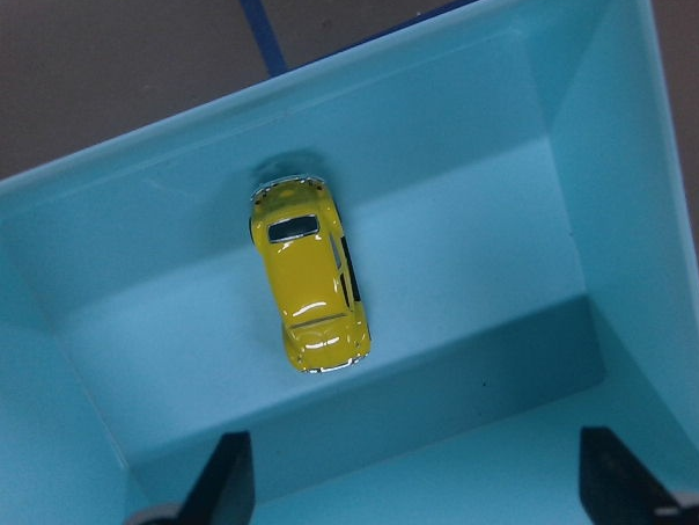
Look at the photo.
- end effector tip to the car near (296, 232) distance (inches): 5.2
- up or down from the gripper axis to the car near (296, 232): up
